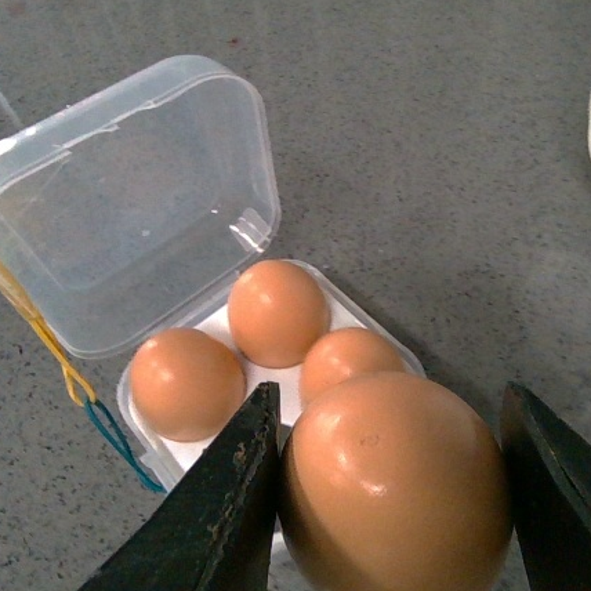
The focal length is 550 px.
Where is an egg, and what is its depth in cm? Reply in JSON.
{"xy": [394, 493], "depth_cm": 7.9}
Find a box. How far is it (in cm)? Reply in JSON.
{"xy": [60, 205], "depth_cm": 19.0}
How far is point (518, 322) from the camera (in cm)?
26.0
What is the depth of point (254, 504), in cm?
7.7
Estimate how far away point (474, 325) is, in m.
0.262
